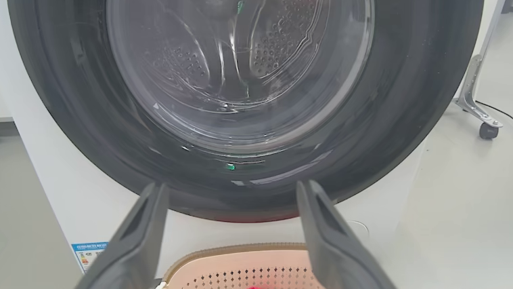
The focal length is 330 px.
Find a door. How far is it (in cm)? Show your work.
Pixel: (65, 65)
Endpoints: (21, 58), (469, 58)
Apparent size = 469 − 21 = 448 px
Real size ≈ 46.3 cm
Depth = focal length × real size ÷ apparent size = 330 × 46.3 ÷ 448 = 34.1 cm
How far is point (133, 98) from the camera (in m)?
0.430
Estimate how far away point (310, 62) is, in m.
0.447
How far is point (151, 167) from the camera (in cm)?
43.3
